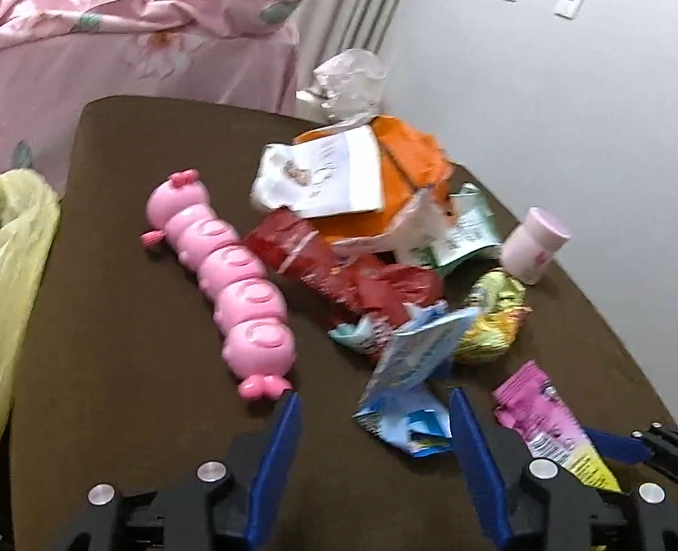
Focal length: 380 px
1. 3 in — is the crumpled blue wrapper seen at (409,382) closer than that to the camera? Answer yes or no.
No.
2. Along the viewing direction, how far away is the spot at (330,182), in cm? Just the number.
24.1
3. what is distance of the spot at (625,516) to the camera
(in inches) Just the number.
2.1
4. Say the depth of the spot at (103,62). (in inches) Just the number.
14.6
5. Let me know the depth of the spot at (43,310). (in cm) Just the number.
14.7
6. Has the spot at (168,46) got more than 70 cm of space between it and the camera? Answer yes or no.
No.
